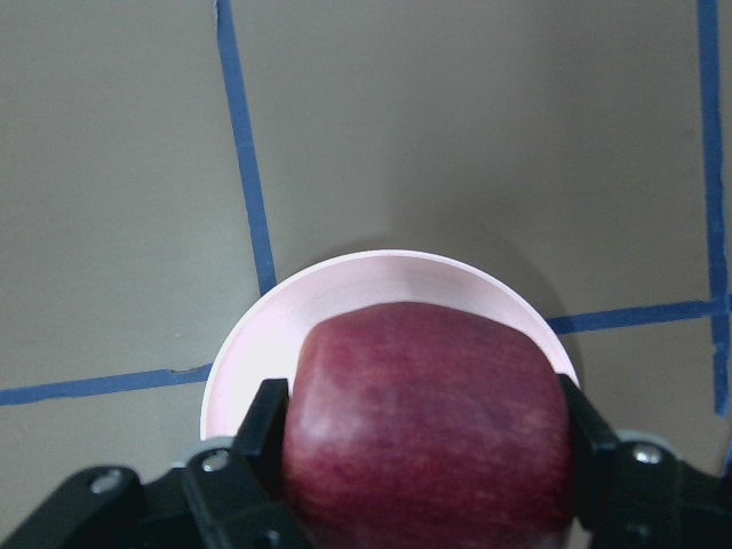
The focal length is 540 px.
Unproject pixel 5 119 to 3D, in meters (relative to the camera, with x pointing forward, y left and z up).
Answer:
(0.289, 0.201, 0.083)

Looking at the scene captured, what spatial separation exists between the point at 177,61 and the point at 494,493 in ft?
0.871

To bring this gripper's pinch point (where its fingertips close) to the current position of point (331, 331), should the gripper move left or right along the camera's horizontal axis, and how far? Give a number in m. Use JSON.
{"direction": "left", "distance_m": 0.023}

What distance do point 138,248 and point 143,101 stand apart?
0.261 feet

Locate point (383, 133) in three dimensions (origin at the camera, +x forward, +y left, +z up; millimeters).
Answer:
(282, -4, 73)

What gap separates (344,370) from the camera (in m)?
0.121

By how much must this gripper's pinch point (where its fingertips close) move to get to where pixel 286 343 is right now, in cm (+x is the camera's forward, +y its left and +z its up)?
(12.9, 5.9, 0.0)

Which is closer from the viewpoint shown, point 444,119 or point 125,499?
point 125,499

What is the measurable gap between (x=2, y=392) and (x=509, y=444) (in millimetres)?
318

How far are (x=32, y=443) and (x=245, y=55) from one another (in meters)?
0.256

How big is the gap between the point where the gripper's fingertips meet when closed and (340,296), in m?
0.130

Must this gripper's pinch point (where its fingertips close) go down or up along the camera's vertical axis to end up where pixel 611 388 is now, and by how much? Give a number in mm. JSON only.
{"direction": "down", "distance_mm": 26}

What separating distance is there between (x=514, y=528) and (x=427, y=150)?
8.23 inches

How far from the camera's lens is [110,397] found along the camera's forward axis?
31.0 cm

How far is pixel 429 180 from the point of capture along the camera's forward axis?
0.285 m

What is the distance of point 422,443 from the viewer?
4.29 inches

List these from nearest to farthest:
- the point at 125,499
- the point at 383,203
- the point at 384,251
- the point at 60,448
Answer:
the point at 125,499 < the point at 384,251 < the point at 383,203 < the point at 60,448

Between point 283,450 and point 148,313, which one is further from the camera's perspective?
point 148,313

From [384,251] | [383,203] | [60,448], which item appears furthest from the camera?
[60,448]

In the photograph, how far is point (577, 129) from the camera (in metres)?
0.278

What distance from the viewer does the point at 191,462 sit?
10.5 centimetres

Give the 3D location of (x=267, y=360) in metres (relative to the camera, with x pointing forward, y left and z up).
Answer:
(0.287, 0.058, -0.048)

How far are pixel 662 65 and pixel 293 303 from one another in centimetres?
22.4

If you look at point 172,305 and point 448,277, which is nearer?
point 448,277

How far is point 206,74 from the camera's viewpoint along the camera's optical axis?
0.282 m

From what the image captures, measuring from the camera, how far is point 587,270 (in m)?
0.288

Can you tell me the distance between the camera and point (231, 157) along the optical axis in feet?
0.943
